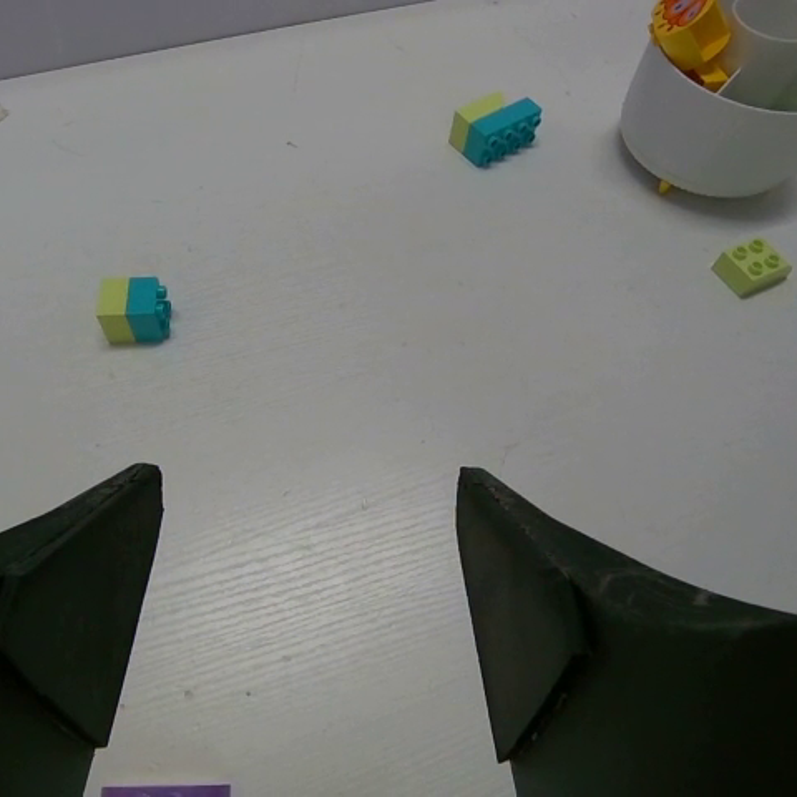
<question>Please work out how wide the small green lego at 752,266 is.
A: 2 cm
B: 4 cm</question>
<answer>B</answer>
